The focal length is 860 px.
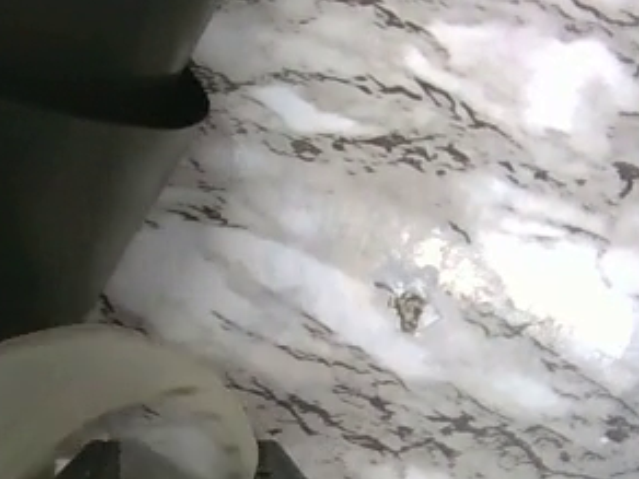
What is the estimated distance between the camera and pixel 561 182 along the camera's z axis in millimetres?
153

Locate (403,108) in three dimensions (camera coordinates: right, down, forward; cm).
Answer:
(1.4, -2.2, 15.3)

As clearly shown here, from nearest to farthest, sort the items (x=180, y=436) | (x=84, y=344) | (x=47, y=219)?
(x=47, y=219) → (x=84, y=344) → (x=180, y=436)

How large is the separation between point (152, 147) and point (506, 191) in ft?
0.231

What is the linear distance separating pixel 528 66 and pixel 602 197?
0.025 metres

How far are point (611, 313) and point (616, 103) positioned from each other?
3.5 centimetres

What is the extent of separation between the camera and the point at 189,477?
0.149 meters

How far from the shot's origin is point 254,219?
0.151 metres

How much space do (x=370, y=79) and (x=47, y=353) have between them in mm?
75

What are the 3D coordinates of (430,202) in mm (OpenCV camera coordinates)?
(19, -6, 152)

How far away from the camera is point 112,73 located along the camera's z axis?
109 millimetres

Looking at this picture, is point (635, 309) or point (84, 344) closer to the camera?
point (84, 344)

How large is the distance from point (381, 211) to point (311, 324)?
23mm

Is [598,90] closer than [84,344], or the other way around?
[84,344]

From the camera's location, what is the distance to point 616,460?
5.99 inches

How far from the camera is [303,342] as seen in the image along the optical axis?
0.151 m

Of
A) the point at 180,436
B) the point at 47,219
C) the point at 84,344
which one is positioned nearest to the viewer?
the point at 47,219

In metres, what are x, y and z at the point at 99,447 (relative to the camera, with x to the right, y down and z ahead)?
(-0.036, 0.034, 0.135)

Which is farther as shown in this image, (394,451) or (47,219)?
(394,451)

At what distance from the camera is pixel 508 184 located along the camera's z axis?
153 mm

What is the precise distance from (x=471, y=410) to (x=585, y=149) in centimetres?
4.8

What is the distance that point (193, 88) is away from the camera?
0.462 ft

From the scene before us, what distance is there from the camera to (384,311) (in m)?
0.151
